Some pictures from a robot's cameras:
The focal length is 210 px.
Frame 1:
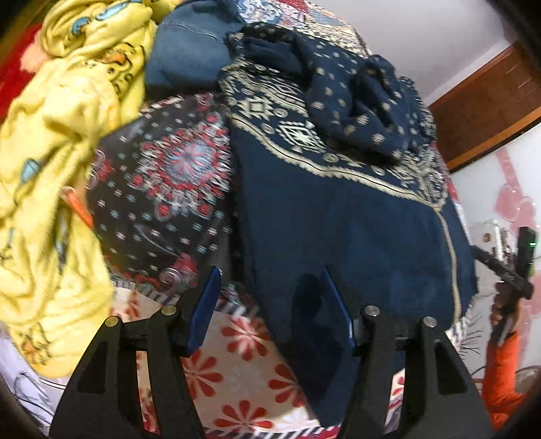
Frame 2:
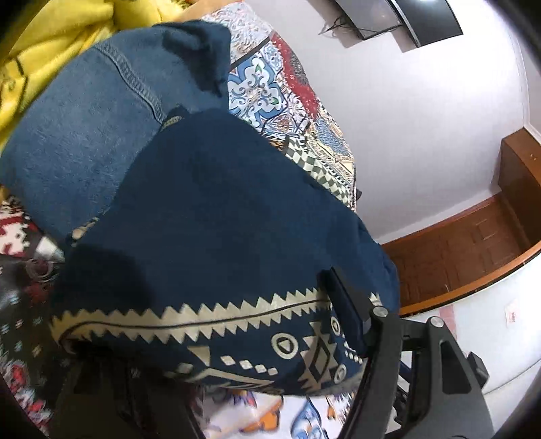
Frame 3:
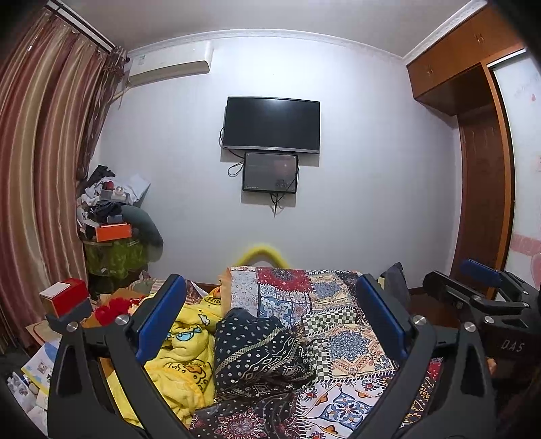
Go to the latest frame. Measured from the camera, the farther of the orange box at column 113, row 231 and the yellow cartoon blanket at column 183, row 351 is the orange box.
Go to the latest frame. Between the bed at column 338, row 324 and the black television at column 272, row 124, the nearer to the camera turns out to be the bed.
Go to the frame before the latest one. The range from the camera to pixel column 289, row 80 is 41 cm.
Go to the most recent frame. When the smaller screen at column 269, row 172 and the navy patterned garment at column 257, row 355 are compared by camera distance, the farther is the smaller screen.
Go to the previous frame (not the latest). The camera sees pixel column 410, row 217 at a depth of 183 cm.
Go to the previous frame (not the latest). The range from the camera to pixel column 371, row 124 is 119 cm.
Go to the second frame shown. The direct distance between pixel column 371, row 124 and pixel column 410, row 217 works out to 119 cm.
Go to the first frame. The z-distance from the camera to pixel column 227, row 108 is 17 cm.
